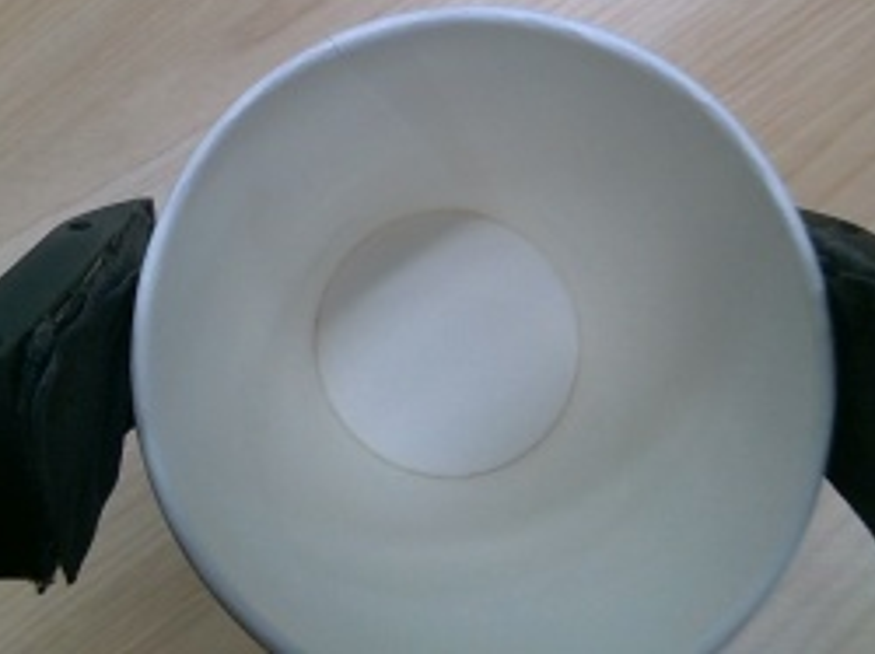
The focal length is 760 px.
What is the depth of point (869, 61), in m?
0.164
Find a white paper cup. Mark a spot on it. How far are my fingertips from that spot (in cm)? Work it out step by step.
Where the fingertips would meet: at (438, 248), depth ≈ 11.2 cm
White paper cup: at (488, 400), depth ≈ 14.6 cm
Forward = object depth − fingertip depth = 14.6 − 11.2 = 3.4 cm
Right of the fingertips ≈ 1.3 cm
Down from the fingertips ≈ 3.0 cm
Total distance = √(forward² + right² + down²) = √(3.4² + 1.3² + 3.0²) = 4.7 cm
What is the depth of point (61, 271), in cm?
7.9
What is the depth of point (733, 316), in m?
0.093
